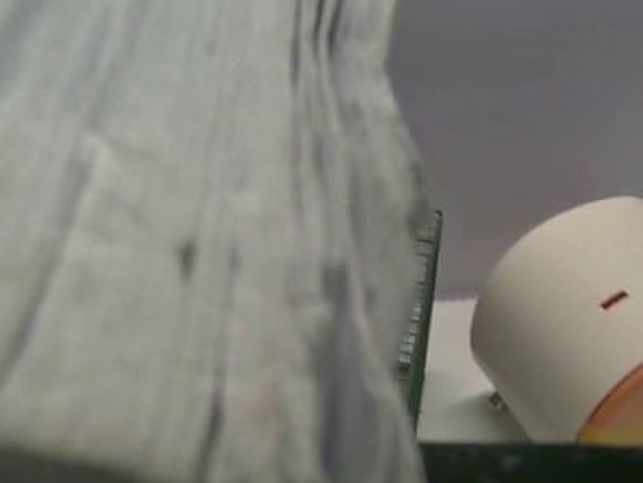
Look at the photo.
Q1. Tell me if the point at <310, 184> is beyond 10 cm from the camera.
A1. nope

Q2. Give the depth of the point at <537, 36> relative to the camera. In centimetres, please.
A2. 63.5 cm

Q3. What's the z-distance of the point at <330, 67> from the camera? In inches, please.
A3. 2.9 in

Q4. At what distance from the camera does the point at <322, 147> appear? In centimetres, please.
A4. 7.1 cm

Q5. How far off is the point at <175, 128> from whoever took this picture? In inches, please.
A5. 2.7 in

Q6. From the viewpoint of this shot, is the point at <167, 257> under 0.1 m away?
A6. yep

